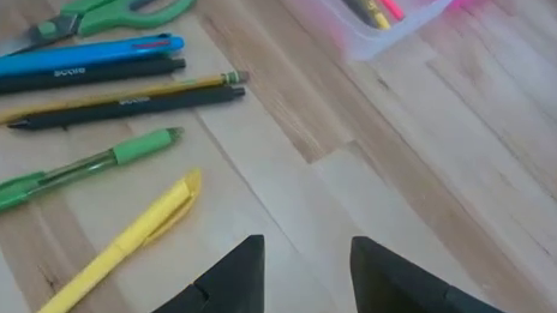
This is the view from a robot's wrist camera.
Q1. Does aligning the hand with the blue pen seen at (x=67, y=58) involve moving right? Yes or no?
A1. No

Q2. Seen from my wrist camera, is the blue pen seen at (x=67, y=58) above or below my line, and how far? Reply in plain English.
A2. In tool coordinates, the vertical delta from the gripper's pointing axis to the blue pen seen at (x=67, y=58) is 45 mm up.

Q3. how far forward along the gripper's axis is the green pen seen at (x=55, y=180) relative to the finger tips
Reply in plain English.
A3. Projected onto the approach axis, the distance from the fingertips to the green pen seen at (x=55, y=180) comes to 107 mm.

Q4. Would the gripper still be short of the blue pen seen at (x=67, y=58) after advancing 100 mm in the direction it points? Yes or no?
A4. Yes

Q5. Sideways move to line up with the green pen seen at (x=55, y=180), please. Reply in plain English.
A5. The off-center distance of the green pen seen at (x=55, y=180) from the gripper centerline is 131 mm left.

